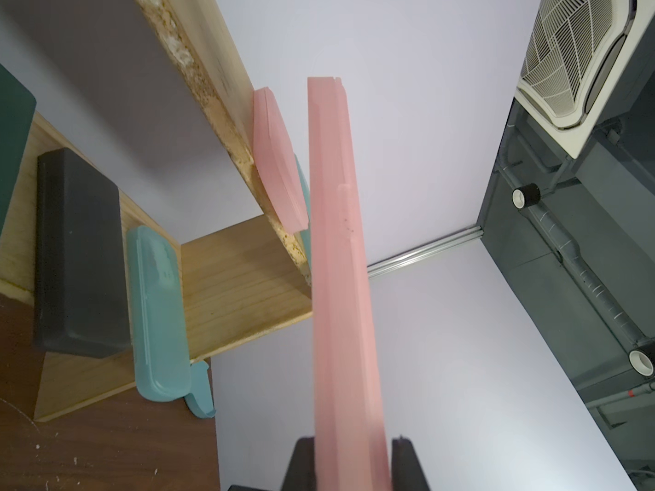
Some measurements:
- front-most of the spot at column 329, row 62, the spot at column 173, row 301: the spot at column 173, row 301
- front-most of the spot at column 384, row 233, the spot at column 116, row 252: the spot at column 116, row 252
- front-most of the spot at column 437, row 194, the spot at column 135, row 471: the spot at column 135, row 471
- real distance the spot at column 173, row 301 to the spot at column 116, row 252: 100 mm
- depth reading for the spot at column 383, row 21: 507 mm
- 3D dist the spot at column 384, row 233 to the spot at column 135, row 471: 731 mm
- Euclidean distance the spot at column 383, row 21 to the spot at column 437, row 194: 441 mm
